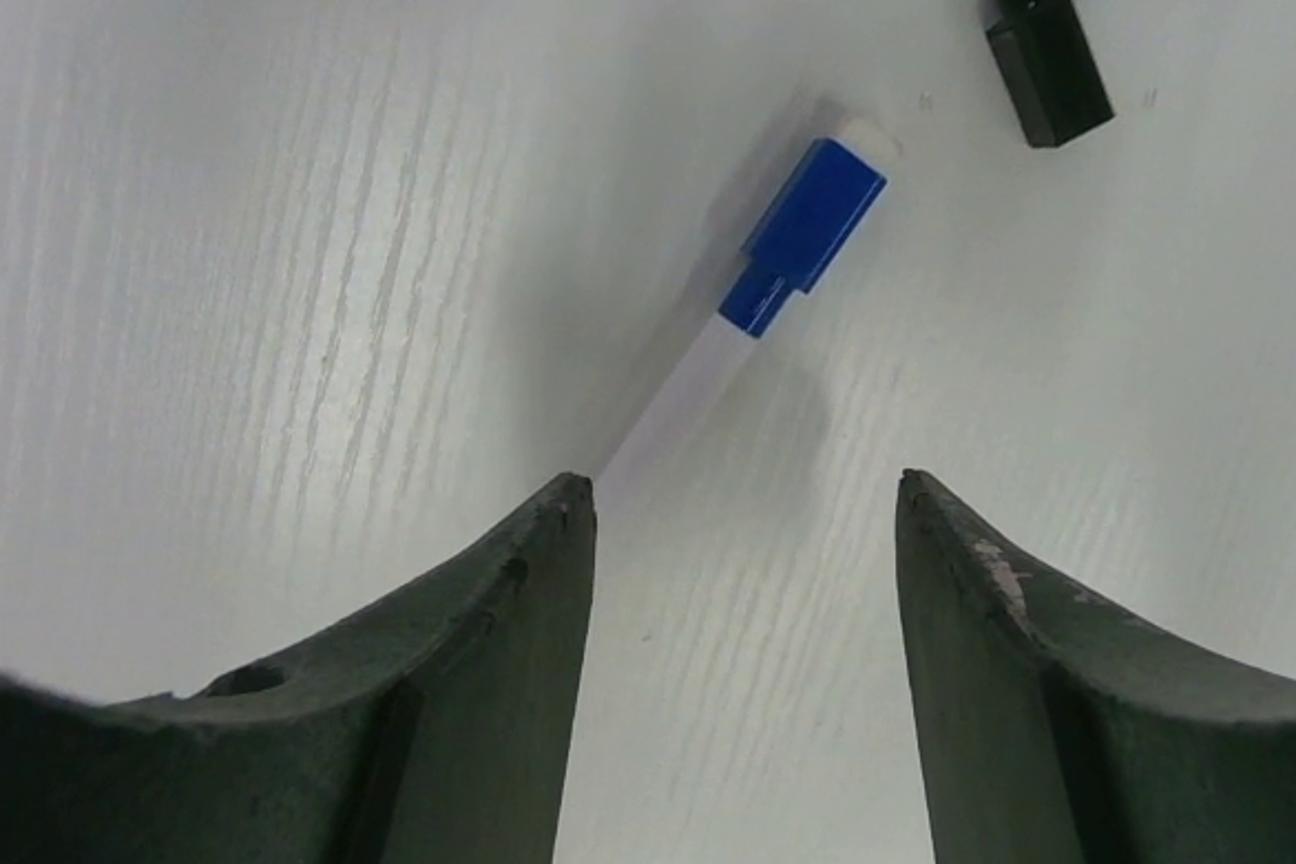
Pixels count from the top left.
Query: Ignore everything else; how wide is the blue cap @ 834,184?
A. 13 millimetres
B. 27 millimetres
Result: A.
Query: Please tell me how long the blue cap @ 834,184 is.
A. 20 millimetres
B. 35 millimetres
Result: B.
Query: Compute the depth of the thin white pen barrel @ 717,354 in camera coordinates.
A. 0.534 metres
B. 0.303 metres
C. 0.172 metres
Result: C.
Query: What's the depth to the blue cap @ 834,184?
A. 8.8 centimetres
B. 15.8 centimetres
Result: B.
